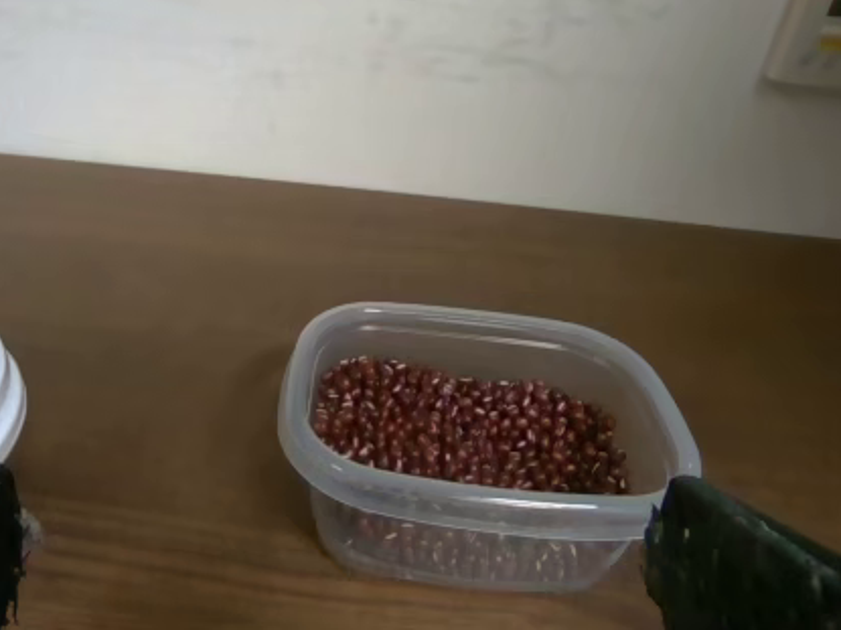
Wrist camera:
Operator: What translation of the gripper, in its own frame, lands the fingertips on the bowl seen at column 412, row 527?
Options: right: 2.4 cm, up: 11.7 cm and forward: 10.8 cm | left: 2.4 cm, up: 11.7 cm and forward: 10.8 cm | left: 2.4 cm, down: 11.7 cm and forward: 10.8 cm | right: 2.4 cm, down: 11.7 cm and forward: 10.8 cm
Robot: right: 2.4 cm, down: 11.7 cm and forward: 10.8 cm
